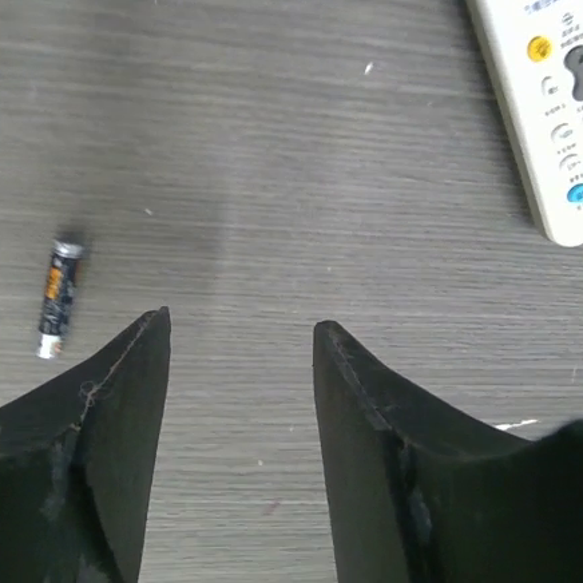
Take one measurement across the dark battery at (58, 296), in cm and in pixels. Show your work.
Physical size ≈ 4.2 cm
Edges: (47, 357), (69, 242)
Size in the image = √((69 - 47)² + (357 - 242)²) = 117 px
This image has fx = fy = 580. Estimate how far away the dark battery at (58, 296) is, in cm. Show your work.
Depth = focal length × physical size / size in the image = 580 × 4.2 / 117 = 20.8 cm
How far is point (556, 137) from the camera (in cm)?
19.8
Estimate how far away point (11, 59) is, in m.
0.183
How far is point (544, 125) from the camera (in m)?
0.197
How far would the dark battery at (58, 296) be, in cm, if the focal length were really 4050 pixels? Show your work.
Depth = focal length × physical size / size in the image = 4050 × 4.2 / 117 = 145.4 cm
